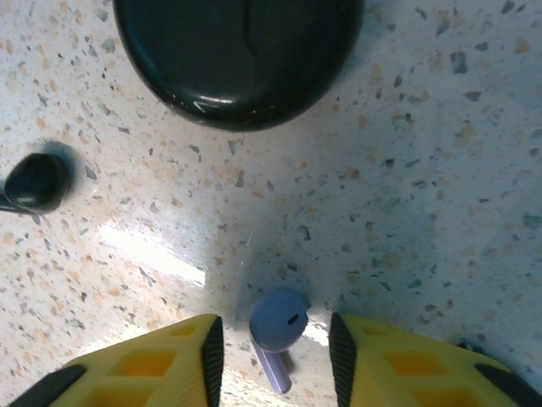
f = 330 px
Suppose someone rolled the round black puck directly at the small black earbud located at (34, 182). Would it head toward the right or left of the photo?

left

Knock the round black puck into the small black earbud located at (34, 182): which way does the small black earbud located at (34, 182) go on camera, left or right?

left

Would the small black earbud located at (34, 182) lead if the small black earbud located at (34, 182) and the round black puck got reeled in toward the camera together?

no

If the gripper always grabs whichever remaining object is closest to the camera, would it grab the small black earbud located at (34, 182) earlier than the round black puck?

no

